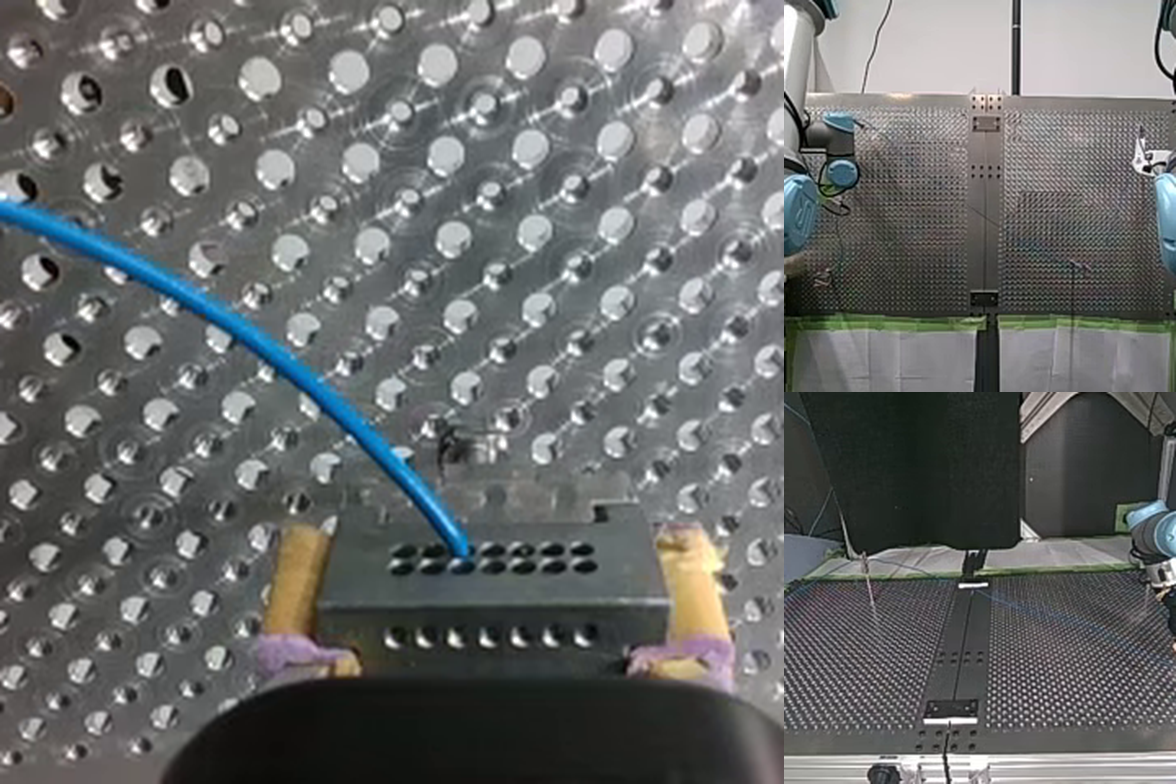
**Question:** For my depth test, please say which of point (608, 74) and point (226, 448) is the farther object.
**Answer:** point (226, 448)

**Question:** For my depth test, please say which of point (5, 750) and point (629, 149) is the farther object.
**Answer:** point (5, 750)

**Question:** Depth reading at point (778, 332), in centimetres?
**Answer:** 24.3

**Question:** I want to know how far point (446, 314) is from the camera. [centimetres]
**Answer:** 24.9

